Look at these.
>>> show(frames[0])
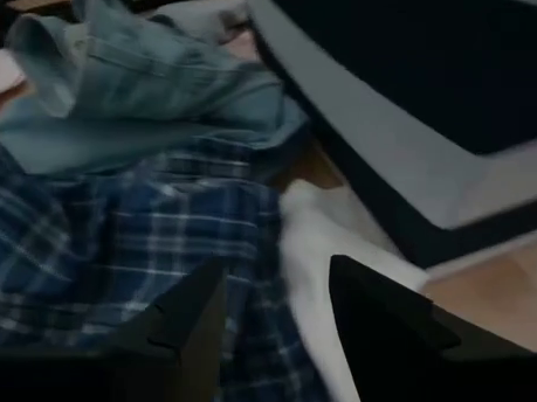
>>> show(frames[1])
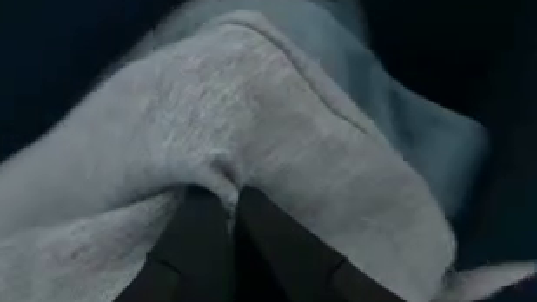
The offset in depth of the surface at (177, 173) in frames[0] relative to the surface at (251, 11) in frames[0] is -75 mm.
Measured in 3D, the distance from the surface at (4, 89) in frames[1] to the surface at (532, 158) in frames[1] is 288 mm.
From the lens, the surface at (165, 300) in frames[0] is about 76 mm away.
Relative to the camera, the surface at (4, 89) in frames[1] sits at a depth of 305 mm.
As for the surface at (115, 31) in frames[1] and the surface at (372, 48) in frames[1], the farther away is the surface at (372, 48) in frames[1].
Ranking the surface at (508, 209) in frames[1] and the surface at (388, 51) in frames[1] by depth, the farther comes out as the surface at (388, 51) in frames[1].
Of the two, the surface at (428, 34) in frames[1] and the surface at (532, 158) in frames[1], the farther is the surface at (428, 34) in frames[1].
